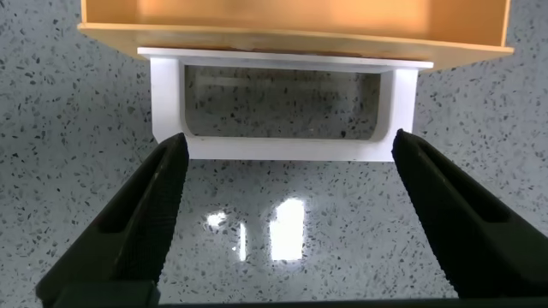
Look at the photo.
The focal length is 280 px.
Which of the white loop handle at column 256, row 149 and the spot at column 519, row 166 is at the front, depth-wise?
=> The white loop handle at column 256, row 149
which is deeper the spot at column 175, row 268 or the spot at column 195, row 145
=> The spot at column 175, row 268
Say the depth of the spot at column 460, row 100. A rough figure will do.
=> 20 cm
